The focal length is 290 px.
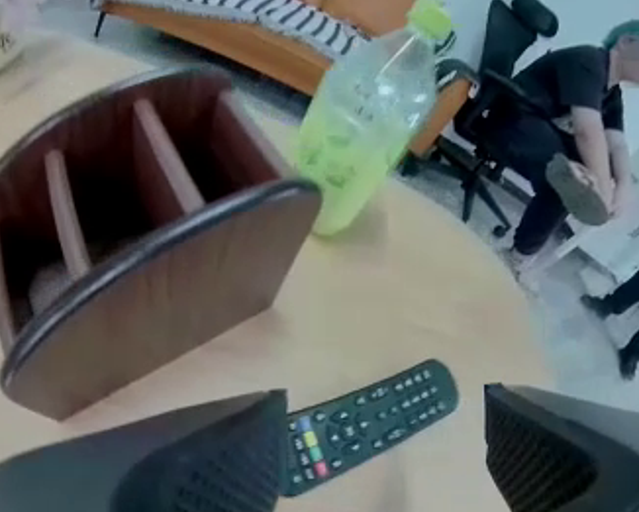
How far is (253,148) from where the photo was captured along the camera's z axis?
0.147 meters

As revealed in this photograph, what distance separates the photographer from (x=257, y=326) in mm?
207

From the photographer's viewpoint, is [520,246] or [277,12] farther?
[520,246]

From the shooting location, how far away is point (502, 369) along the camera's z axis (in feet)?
0.853

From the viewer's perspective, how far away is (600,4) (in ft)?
2.754

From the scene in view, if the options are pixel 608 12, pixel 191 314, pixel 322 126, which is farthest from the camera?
pixel 608 12

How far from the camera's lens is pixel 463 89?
0.925 m

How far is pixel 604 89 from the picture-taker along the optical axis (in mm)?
684

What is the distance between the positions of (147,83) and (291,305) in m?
0.167

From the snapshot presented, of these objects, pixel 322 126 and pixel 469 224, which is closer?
pixel 322 126

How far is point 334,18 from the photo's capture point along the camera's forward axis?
1148 mm

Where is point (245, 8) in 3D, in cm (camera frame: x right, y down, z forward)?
(-31.0, -89.2, 91.4)

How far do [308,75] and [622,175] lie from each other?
1.351m

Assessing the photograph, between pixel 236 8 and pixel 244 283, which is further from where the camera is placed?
pixel 236 8

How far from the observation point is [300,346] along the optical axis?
20.9 centimetres

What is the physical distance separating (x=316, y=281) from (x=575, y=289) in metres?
2.033

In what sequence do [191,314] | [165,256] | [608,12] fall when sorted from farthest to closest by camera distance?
[608,12] → [191,314] → [165,256]

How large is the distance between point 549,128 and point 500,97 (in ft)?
0.807

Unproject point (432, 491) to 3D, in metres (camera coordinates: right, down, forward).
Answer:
(0.071, 0.167, 0.166)

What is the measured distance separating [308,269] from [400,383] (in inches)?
4.61

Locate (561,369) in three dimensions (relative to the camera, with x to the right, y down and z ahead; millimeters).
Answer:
(1023, 515, 972)

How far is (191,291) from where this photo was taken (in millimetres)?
129

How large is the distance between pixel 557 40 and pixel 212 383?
2.059 m
